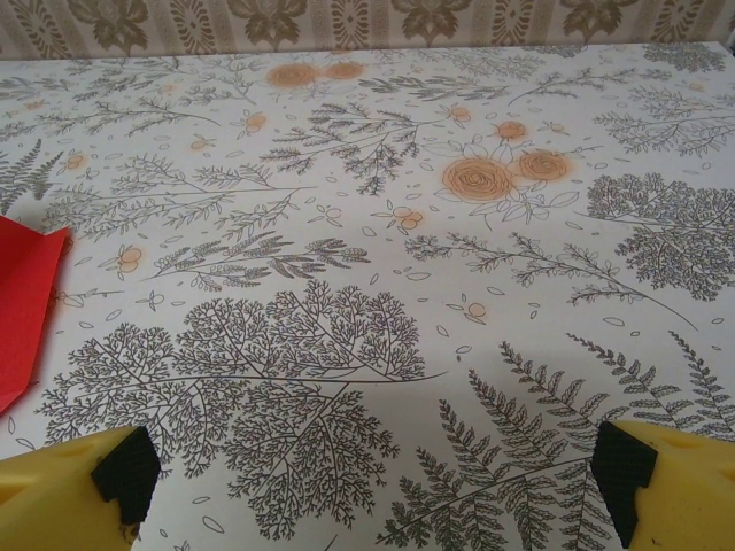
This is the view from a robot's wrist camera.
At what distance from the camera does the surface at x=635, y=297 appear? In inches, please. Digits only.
8.0
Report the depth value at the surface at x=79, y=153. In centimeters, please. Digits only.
29.3
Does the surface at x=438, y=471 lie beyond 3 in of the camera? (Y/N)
Y
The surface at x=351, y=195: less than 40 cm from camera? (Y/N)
Y
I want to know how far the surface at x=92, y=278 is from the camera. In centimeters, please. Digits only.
22.2
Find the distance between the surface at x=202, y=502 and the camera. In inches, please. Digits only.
6.1
